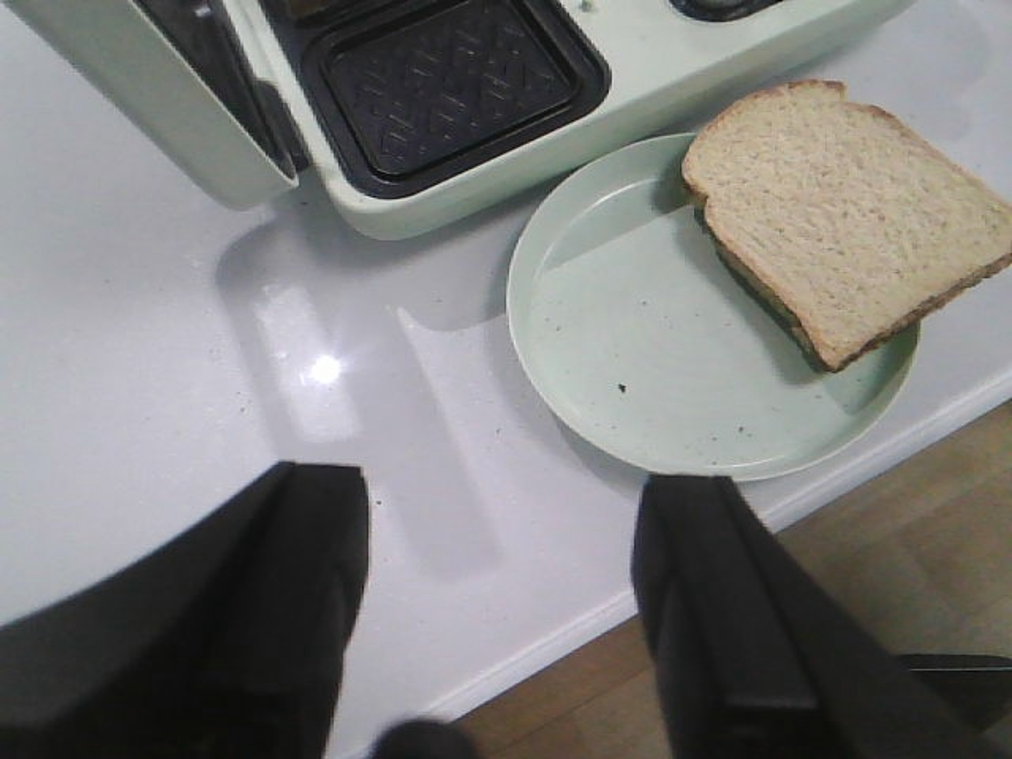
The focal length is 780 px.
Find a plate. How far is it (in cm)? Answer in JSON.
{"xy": [641, 340], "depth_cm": 38.1}
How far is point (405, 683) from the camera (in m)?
0.327
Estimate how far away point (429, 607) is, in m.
0.339
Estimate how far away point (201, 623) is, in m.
0.079
